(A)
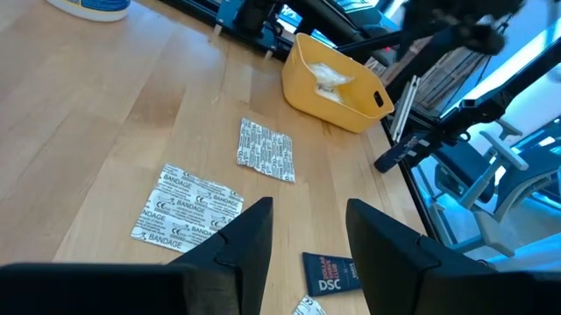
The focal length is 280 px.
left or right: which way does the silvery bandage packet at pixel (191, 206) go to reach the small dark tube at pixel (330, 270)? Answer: Right
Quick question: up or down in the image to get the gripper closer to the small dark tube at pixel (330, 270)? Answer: Down
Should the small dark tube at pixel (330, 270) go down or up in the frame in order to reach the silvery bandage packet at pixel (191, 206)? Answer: Up
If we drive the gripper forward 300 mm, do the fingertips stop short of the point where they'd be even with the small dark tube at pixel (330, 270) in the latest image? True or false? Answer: False
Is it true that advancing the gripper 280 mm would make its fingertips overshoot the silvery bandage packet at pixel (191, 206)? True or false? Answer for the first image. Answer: True
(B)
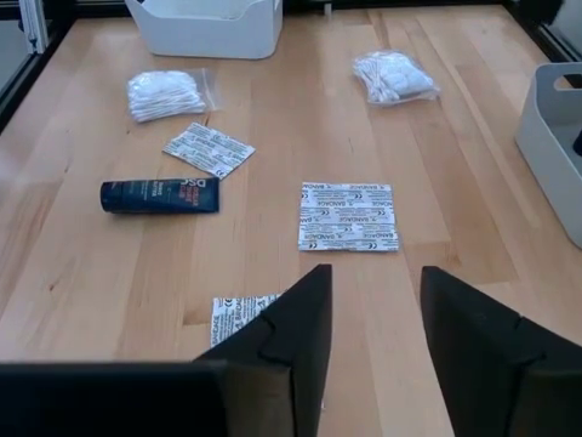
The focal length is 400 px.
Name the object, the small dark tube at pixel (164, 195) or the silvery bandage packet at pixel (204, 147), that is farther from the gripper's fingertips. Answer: The silvery bandage packet
